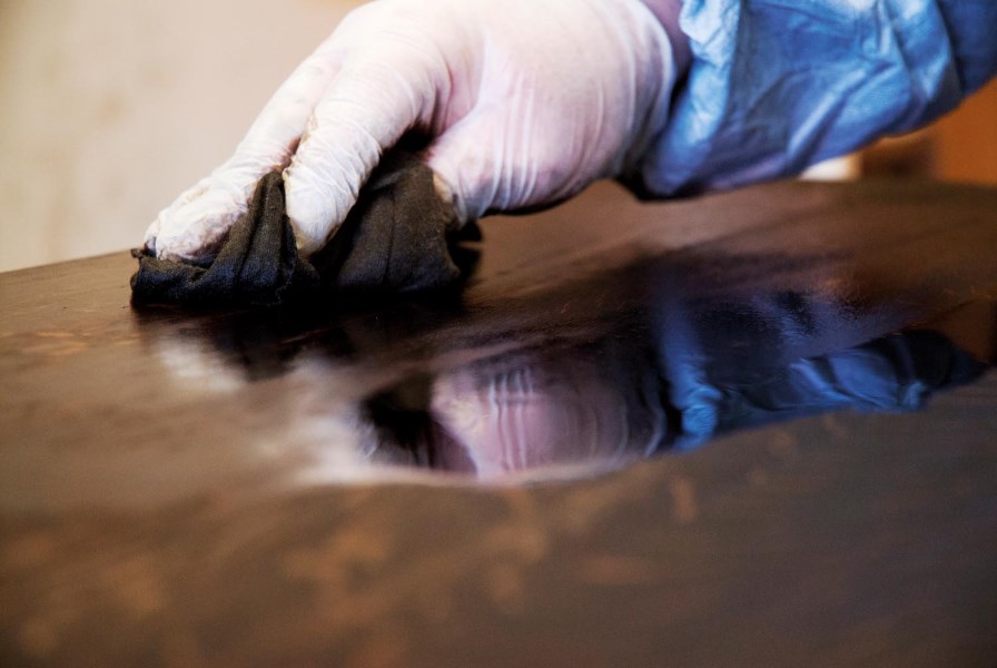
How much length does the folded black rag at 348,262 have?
About 0.105m
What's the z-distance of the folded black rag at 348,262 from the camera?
About 0.425m
